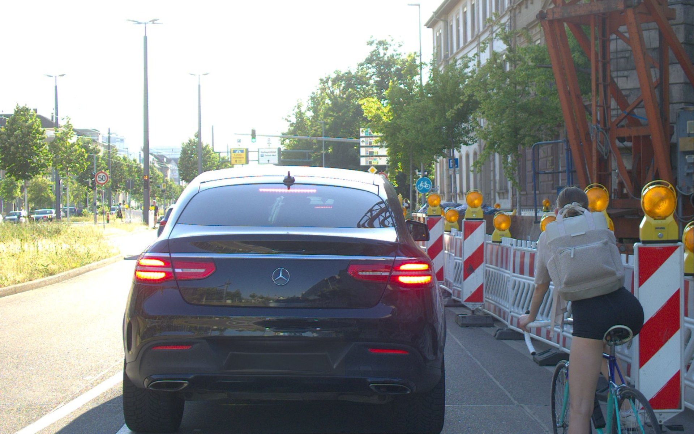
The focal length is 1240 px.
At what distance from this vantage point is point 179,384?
7.02 m

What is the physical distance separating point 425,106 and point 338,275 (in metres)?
36.8

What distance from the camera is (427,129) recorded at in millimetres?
43185

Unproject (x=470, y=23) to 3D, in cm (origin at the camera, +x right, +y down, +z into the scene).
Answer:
(663, -988, 6511)

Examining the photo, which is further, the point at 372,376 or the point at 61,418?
the point at 61,418

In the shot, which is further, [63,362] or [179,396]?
[63,362]

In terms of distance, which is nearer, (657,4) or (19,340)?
(19,340)

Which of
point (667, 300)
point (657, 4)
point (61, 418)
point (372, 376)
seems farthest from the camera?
point (657, 4)

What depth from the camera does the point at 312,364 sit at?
6.95 metres

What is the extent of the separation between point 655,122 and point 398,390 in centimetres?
975

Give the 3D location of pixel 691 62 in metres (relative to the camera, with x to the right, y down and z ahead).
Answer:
(4.31, -1.85, 15.41)

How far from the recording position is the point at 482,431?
836cm

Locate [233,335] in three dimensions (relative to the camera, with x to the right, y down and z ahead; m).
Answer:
(-0.62, 0.68, 6.96)

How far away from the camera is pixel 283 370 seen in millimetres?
6969

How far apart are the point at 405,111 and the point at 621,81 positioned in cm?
3830

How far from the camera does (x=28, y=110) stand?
165 ft

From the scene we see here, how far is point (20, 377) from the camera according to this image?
10561mm

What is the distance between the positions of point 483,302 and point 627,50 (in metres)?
4.69

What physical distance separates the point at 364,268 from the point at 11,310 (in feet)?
34.2

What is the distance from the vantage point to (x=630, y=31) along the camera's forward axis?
52.3 feet

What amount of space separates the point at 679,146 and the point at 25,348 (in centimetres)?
824

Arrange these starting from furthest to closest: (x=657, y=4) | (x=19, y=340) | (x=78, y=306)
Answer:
(x=78, y=306) > (x=657, y=4) > (x=19, y=340)

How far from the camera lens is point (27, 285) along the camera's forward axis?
63.6 ft
